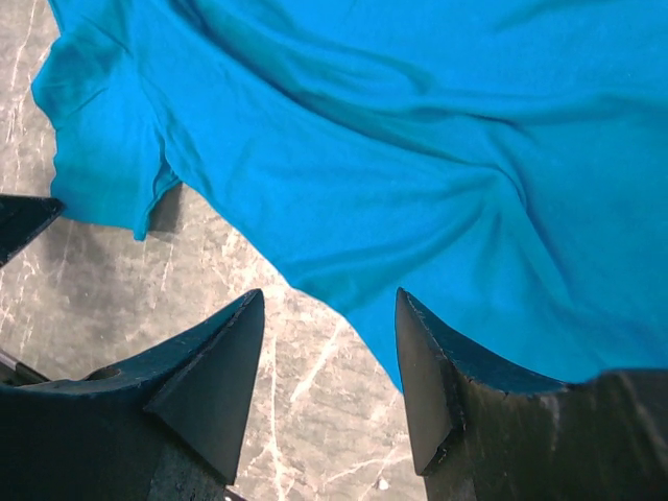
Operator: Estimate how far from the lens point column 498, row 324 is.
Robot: ~22.1 cm
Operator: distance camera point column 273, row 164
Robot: ~27.5 cm
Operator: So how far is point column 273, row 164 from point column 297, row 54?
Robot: ~7.0 cm
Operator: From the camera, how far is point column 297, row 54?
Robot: ~25.3 cm
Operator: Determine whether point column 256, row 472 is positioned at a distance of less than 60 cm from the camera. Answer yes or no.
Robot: yes
